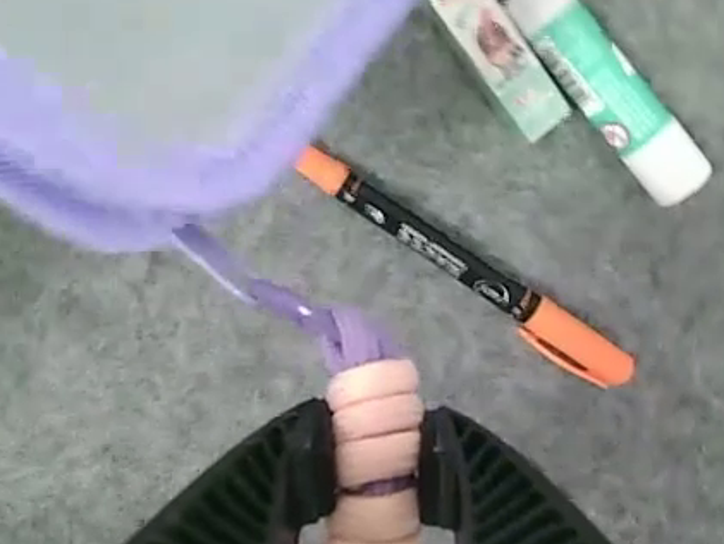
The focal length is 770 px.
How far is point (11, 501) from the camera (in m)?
0.26
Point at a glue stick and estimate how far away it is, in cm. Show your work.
Pixel: (589, 66)
Opposite edges: (582, 109), (632, 69)
Size in the image = √((632 - 582)² + (109 - 69)²) = 64 px
True size ≈ 1.9 cm
Depth = focal length · true size / size in the image = 770 · 1.9 / 64 = 22.9 cm
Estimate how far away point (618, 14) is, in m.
0.25
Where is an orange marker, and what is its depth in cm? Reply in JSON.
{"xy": [551, 331], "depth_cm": 25.6}
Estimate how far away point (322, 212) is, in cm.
25.0
